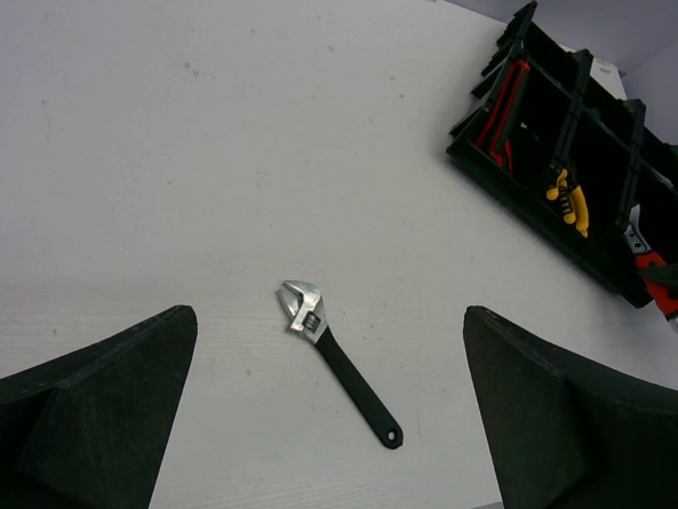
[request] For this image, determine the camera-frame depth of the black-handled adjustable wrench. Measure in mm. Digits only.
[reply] 419
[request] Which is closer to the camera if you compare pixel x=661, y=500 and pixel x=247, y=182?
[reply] pixel x=661, y=500
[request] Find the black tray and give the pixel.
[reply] x=515, y=208
